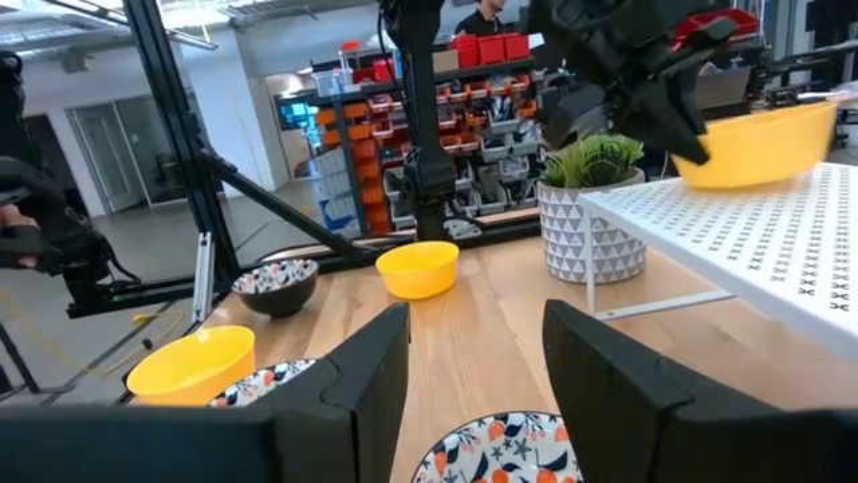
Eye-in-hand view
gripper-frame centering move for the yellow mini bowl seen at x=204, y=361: Left: 255 millimeters, then down: 224 millimeters
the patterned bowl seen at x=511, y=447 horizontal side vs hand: Right
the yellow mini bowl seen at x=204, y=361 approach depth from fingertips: 294 millimeters
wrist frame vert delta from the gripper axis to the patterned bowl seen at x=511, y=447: Down: 155 millimeters
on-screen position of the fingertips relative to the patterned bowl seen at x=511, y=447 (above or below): Above
